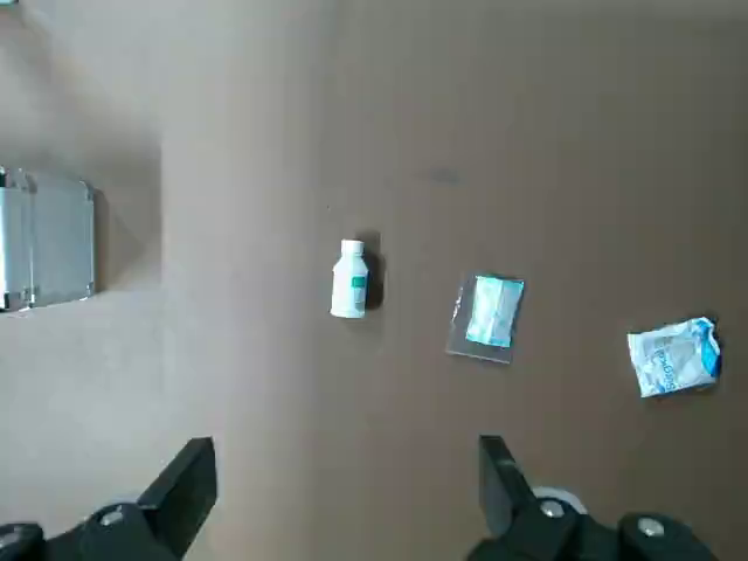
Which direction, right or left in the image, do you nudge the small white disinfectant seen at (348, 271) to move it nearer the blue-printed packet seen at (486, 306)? Right.
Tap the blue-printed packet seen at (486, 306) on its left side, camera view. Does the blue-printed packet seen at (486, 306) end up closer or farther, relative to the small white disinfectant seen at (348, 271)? Farther.
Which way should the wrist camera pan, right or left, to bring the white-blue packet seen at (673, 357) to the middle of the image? Right.
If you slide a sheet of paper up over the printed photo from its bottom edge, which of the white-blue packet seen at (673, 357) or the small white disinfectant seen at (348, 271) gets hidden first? The white-blue packet.
